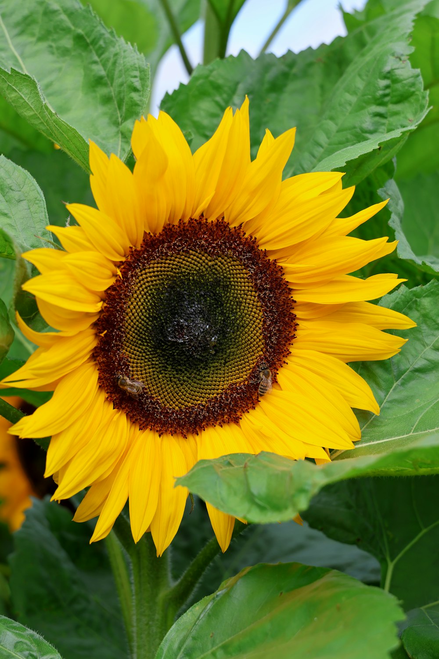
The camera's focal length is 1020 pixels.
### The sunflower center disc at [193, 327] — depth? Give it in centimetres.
About 57.8 cm.

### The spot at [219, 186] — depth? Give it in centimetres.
About 54.6 cm.

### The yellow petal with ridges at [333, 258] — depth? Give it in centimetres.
About 55.3 cm.

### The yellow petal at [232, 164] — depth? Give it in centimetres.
About 53.6 cm.

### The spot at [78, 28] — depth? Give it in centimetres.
About 60.2 cm.

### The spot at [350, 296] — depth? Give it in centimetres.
About 55.7 cm.

